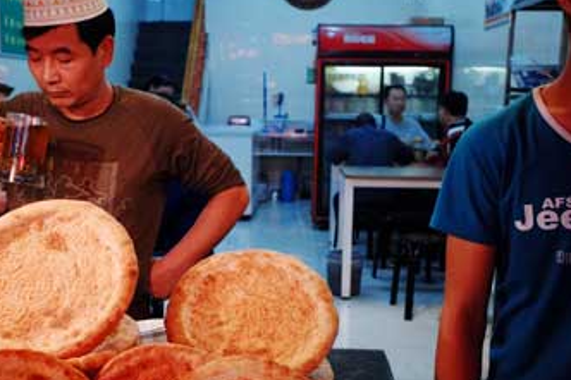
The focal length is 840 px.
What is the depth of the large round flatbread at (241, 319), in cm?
149.9
